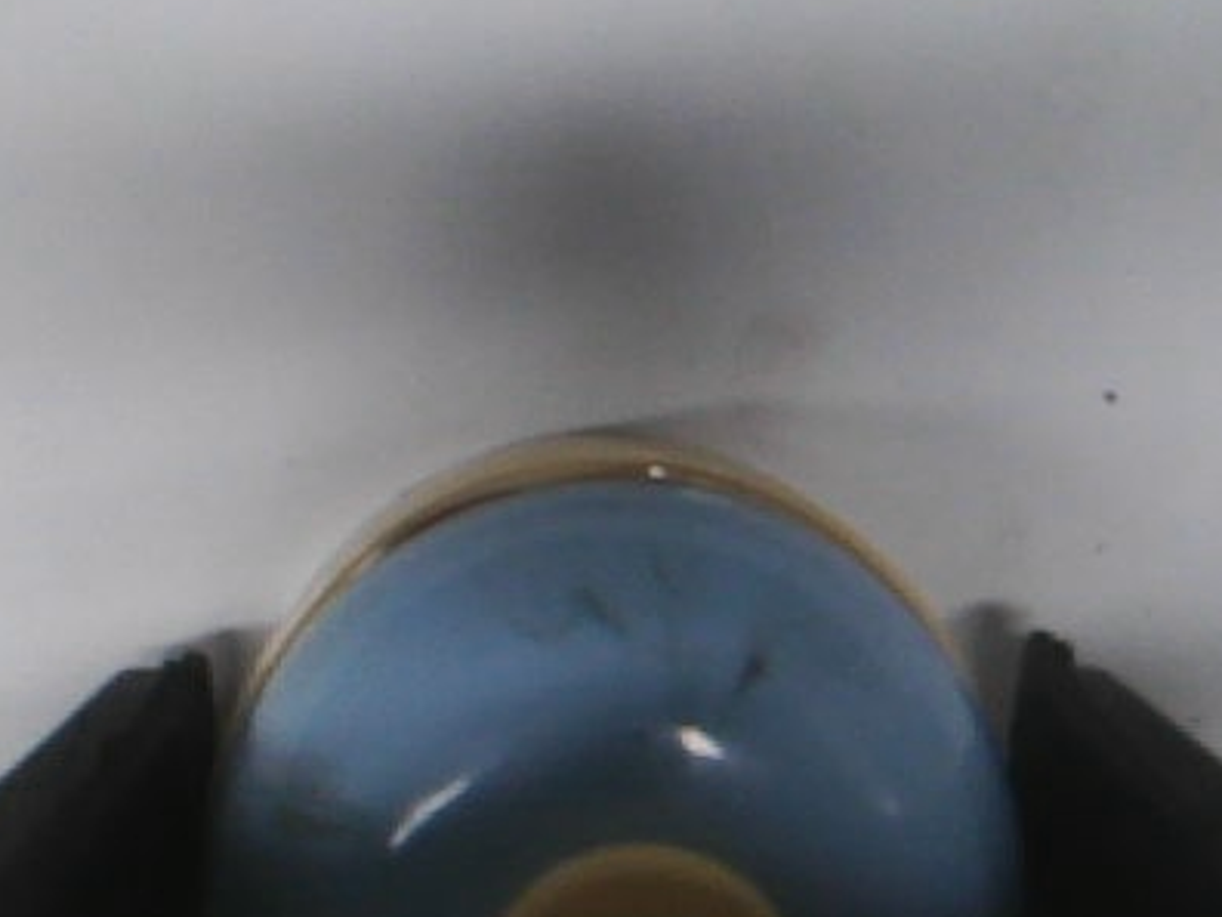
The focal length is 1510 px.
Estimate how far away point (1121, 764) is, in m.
0.096
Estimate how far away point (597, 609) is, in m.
0.092
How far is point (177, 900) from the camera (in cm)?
10.6
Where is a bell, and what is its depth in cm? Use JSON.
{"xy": [615, 881], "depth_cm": 8.6}
